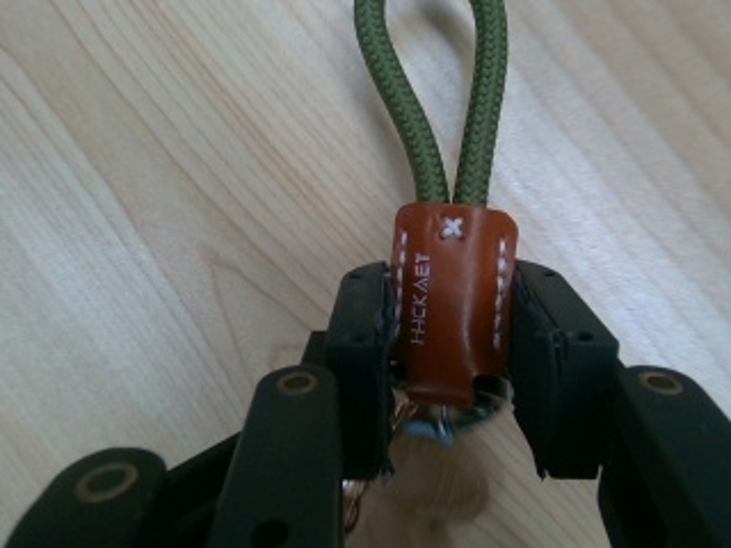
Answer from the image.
Query: Jaw opening for the tan leather charm at [455, 240]?
Result: ~2.1 cm.
Query: How far away from the viewer does the tan leather charm at [455, 240] sit?
Result: ~8.8 cm.
Query: longest dimension the tan leather charm at [455, 240]
Result: ~3.6 cm.
